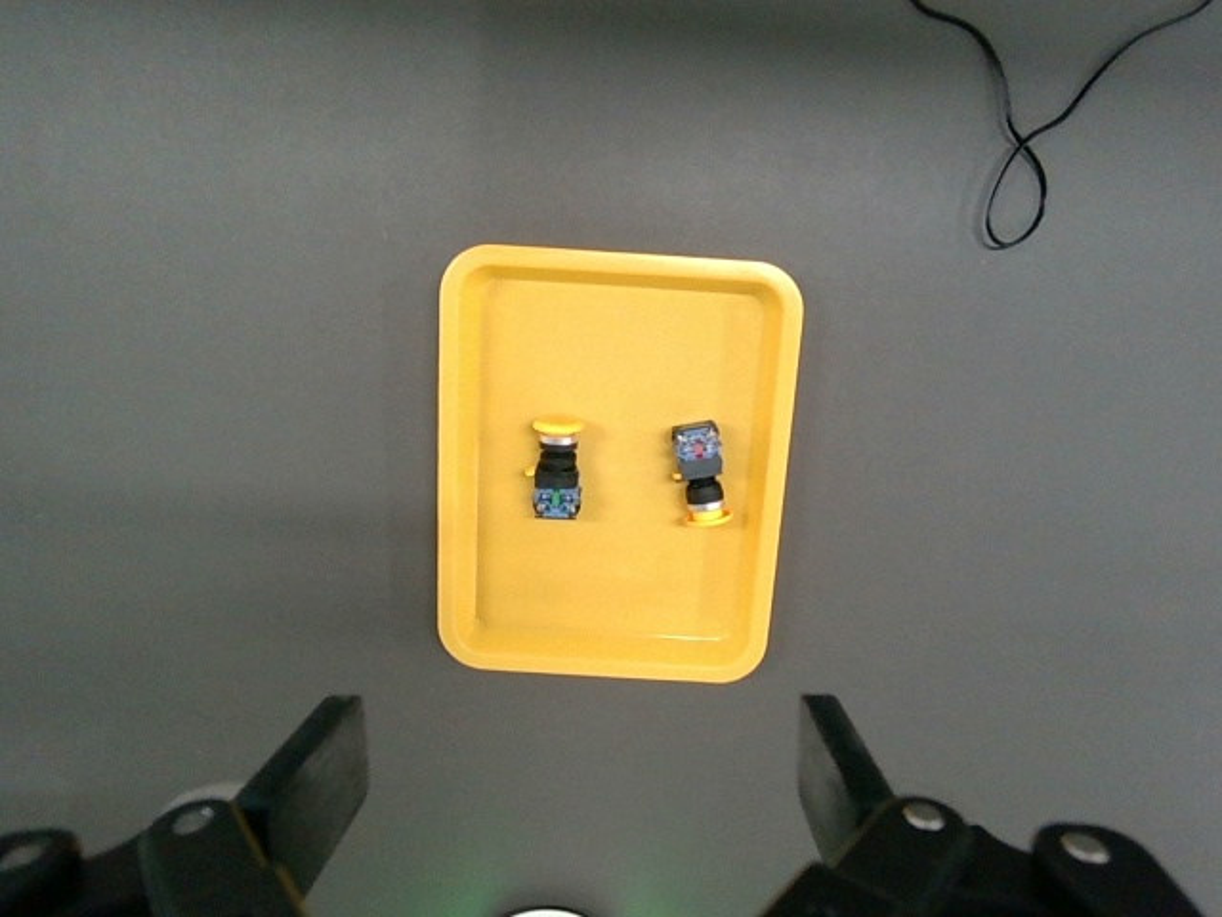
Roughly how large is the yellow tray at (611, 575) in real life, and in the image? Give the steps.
Real span ≈ 33.4 cm
Edge pixels: (596, 675), (625, 254)
Span in pixels = sqrt((625 - 596)^2 + (675 - 254)^2) = 422 px
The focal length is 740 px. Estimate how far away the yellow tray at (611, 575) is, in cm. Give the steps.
Distance from the camera = focal length * real span / span in pixels = 740 * 33.4 / 422 = 58.6 cm
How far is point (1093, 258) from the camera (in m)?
0.55
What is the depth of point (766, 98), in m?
0.53
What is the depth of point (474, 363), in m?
0.57
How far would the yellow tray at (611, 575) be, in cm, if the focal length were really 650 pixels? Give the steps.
Distance from the camera = focal length * real span / span in pixels = 650 * 33.4 / 422 = 51.4 cm
